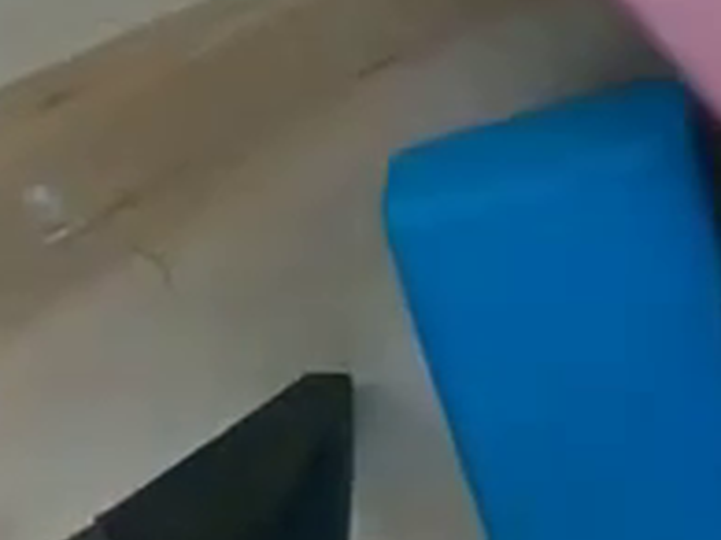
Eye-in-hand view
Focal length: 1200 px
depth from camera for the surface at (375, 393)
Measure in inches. 4.4in.
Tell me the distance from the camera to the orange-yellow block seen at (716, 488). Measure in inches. I can't see the orange-yellow block here.
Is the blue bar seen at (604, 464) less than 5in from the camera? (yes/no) yes
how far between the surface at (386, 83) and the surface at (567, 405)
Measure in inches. Around 1.2in.
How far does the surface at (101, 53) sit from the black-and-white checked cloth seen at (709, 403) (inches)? I can't find the black-and-white checked cloth in this picture.
